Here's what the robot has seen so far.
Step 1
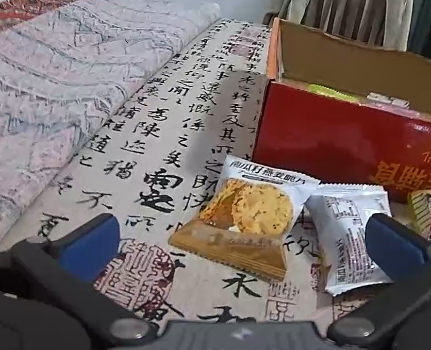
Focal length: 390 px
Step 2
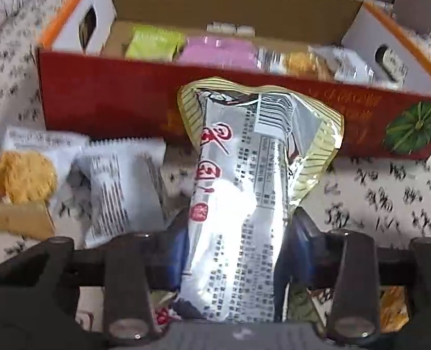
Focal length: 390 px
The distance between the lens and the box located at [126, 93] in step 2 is 9.4 inches.
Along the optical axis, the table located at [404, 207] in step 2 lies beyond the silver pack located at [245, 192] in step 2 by 5.0 inches.
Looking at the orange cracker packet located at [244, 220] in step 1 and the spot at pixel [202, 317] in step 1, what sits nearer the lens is the spot at pixel [202, 317] in step 1.
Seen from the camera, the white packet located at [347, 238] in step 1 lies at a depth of 7.8 inches.
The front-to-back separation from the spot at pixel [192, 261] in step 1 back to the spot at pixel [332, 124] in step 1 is 1.5 inches.
